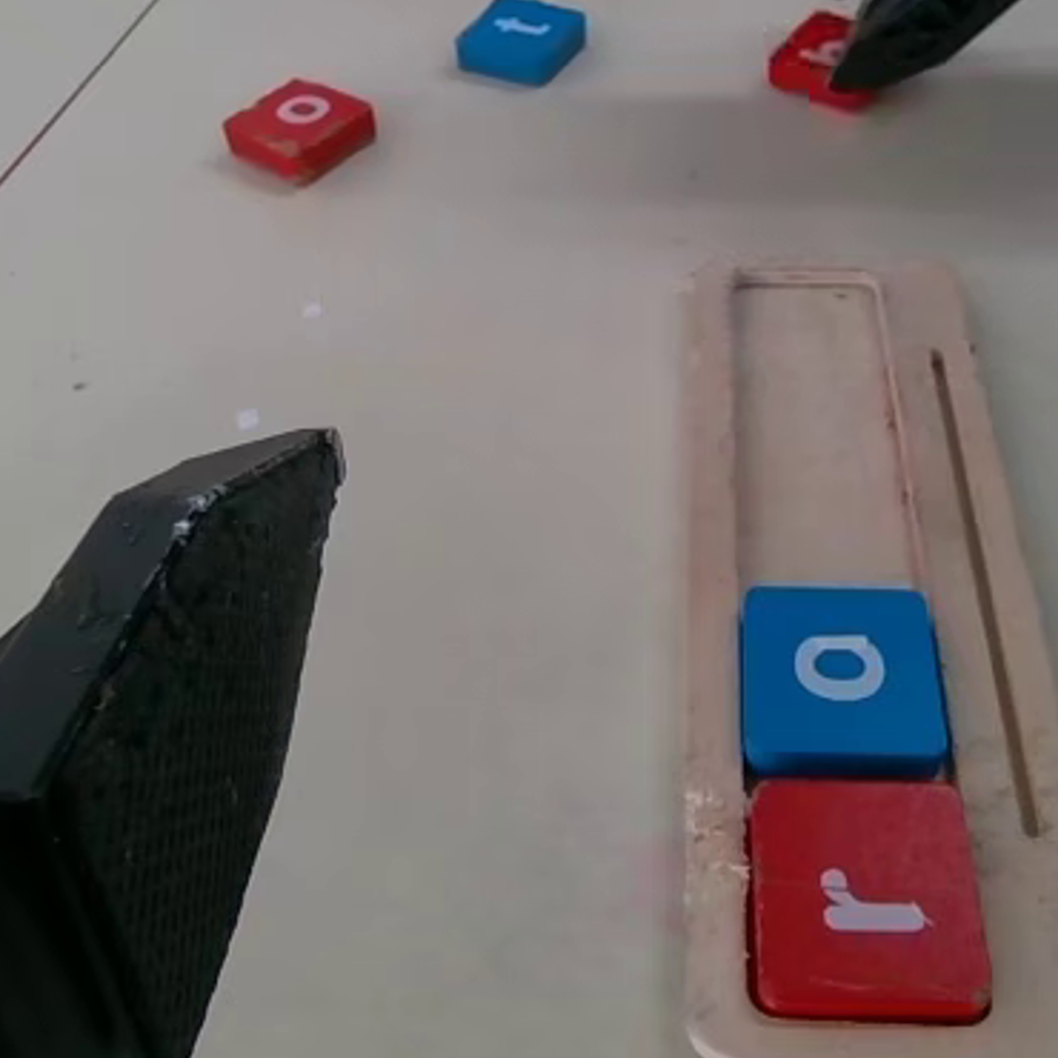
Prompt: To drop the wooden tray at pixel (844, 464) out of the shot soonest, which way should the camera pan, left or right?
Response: Left.

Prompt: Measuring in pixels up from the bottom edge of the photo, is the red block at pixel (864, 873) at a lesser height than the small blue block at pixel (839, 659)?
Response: Yes.

